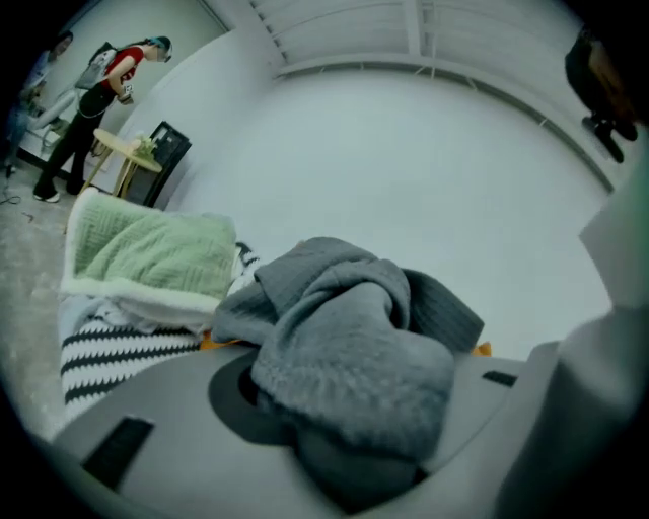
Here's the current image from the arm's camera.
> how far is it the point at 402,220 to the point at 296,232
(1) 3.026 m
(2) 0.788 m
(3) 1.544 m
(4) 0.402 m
(4)
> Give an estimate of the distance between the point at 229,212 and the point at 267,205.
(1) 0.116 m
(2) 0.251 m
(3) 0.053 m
(2)
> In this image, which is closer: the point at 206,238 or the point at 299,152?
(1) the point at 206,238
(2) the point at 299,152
(1)
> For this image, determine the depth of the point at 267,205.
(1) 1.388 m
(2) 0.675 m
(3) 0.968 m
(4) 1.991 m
(2)
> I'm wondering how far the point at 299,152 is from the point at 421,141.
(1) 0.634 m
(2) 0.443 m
(1)
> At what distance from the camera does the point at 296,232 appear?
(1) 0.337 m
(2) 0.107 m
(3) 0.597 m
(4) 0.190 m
(3)
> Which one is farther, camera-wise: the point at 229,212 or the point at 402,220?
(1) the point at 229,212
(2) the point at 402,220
(1)
